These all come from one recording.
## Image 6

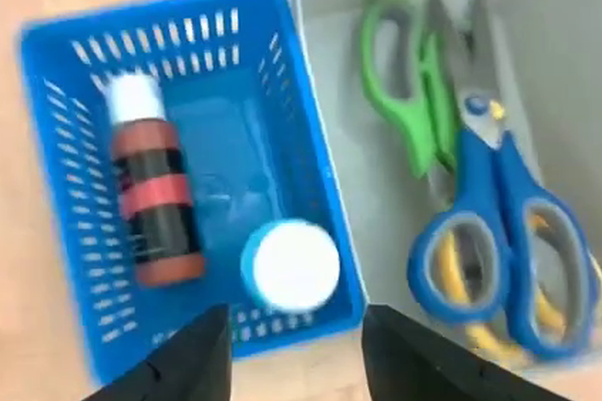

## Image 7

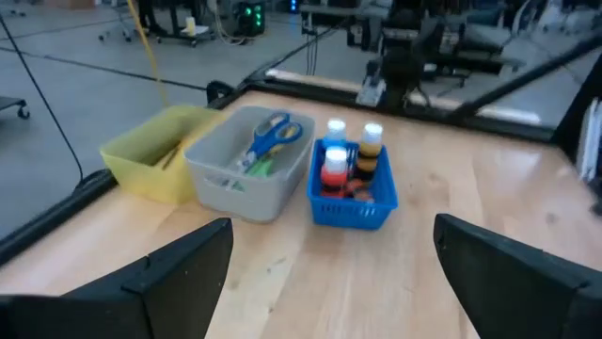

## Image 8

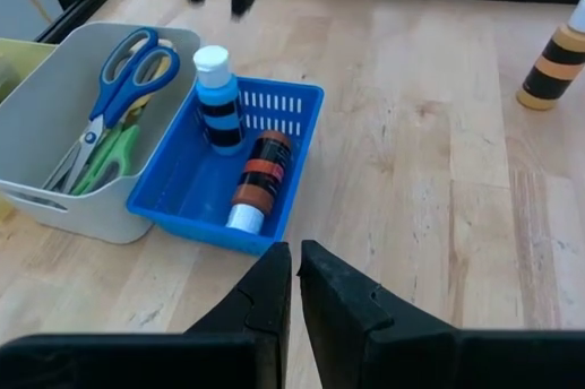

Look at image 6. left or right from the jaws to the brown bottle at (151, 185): left
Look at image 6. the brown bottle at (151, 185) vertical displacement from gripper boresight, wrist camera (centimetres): 0.7 up
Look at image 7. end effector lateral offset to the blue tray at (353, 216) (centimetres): 5.3 right
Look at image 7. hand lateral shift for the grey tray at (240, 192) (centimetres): 9.1 left
